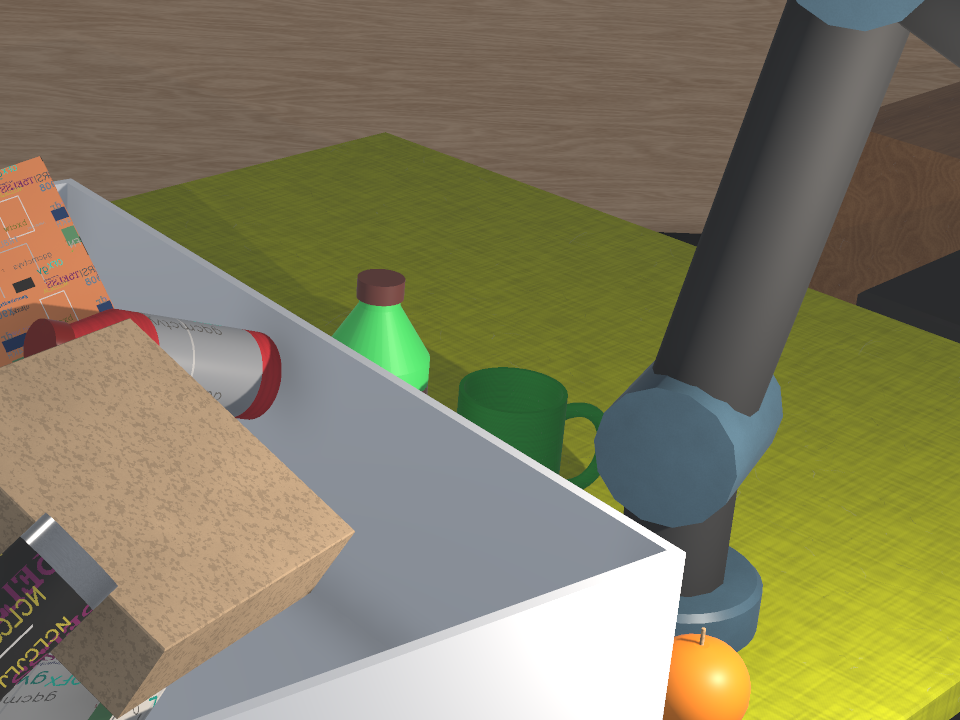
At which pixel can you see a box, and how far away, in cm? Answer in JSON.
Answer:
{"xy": [154, 508], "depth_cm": 98.9}

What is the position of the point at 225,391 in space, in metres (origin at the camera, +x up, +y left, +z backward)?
(-0.018, 0.146, -1.192)

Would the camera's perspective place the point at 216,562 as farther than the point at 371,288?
No

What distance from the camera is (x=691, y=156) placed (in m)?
4.14

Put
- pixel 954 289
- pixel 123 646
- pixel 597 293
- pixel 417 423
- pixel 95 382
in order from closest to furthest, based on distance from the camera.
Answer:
1. pixel 123 646
2. pixel 95 382
3. pixel 417 423
4. pixel 597 293
5. pixel 954 289

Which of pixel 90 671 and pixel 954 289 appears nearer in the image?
pixel 90 671

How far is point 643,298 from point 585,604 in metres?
0.81

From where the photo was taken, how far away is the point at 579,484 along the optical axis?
1.38 meters

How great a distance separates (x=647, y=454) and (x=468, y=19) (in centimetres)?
287.3

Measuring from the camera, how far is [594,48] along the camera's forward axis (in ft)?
13.21

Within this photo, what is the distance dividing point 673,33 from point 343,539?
3.10 metres

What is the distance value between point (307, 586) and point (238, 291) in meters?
0.26

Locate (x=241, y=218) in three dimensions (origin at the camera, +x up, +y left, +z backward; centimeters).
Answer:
(12.7, 21.3, -185.7)

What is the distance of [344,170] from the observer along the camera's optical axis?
2.00m

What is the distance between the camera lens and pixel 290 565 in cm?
101.3

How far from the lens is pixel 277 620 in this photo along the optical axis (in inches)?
48.67

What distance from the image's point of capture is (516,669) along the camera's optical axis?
95.7 centimetres

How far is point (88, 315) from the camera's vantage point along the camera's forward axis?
1193 mm
